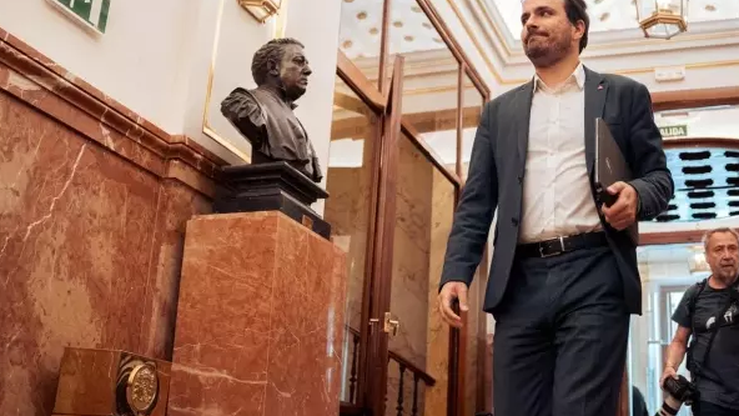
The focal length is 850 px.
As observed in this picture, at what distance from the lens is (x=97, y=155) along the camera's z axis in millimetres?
2492

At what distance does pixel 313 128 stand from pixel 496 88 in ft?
13.1

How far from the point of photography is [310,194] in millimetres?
2936

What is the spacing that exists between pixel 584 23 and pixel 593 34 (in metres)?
5.14

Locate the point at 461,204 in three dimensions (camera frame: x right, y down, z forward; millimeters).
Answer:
(249, -10, 2319)

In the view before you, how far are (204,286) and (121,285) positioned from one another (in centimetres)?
25

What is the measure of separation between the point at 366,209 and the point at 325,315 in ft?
6.67

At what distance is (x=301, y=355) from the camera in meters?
2.63

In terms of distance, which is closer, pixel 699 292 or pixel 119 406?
pixel 119 406

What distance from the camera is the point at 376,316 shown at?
15.1 ft

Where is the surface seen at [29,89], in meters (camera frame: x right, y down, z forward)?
(-0.91, -0.32, 2.24)

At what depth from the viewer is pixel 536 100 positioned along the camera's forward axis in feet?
7.56

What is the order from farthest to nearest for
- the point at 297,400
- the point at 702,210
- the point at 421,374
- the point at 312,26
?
the point at 702,210
the point at 421,374
the point at 312,26
the point at 297,400

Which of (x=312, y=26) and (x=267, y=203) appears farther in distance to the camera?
(x=312, y=26)

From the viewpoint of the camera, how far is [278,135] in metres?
2.85

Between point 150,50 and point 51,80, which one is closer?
point 51,80

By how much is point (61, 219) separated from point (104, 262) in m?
0.21

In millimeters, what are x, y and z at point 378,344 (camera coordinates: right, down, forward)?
(48, 716, 4492)

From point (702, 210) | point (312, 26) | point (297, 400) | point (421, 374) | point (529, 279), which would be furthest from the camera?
point (702, 210)

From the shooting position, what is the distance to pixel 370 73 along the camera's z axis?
4.89 meters

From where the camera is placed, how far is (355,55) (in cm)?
470

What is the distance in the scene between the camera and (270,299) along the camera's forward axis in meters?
2.49

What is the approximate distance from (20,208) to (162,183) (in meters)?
0.61
